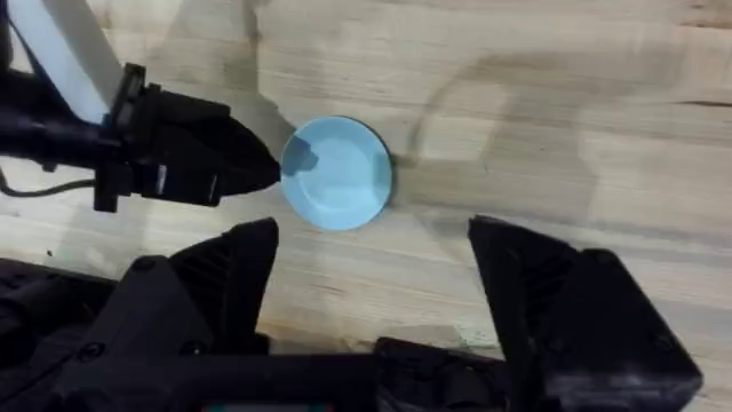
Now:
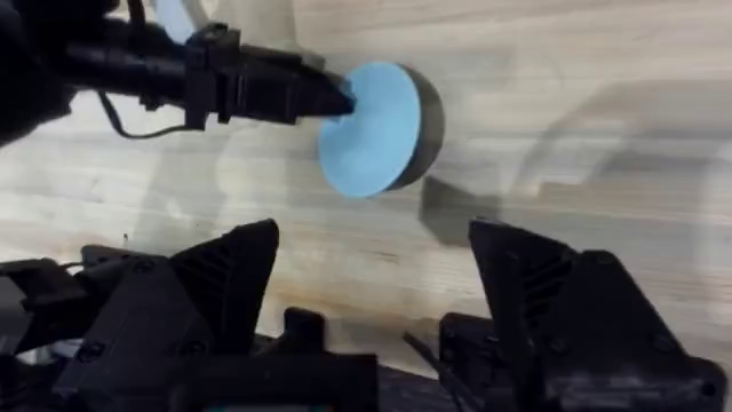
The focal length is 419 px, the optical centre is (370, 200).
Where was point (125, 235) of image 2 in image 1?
[48, 251]
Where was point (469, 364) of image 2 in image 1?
[394, 377]
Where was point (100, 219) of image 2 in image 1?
[13, 232]
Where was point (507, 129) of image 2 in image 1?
[438, 200]
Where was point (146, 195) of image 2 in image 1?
[77, 214]
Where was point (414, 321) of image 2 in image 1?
[350, 343]
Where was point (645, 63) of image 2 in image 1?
[541, 166]
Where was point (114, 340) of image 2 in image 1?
on the gripper
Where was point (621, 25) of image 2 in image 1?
[528, 136]
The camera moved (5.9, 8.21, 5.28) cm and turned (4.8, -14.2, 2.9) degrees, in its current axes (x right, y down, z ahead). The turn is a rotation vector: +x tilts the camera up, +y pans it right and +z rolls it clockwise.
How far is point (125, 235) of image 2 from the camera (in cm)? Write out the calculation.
Same point in image 1: (48, 251)
Lens distortion: small
With the camera's turn undone = (48, 251) rotated by (-4.8, 14.2, -2.9) degrees = (189, 290)
Parallax in x = 189 - 125 = 64 px
Pixels from centre = 189 - 370 = -181 px
Depth = (focal length · move right - pixels from centre · move ahead) / parallax = (419 · 5.9 - (-181) · 5.28) / 64 = (2472.1 - (-955.68)) / 64 = 3427.78 / 64 = 53.6 cm
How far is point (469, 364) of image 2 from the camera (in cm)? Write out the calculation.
Same point in image 1: (394, 377)
Lens distortion: small
With the camera's turn undone = (394, 377) rotated by (-4.8, 14.2, -2.9) degrees = (516, 426)
Parallax in y = 426 - 364 = 62 px
Pixels from centre = 426 - 200 = 226 px
Depth = (focal length · move down - pixels from centre · move ahead) / parallax = (419 · 8.21 - 226 · 5.28) / 62 = (3439.99 - 1193.28) / 62 = 2246.71 / 62 = 36.2 cm
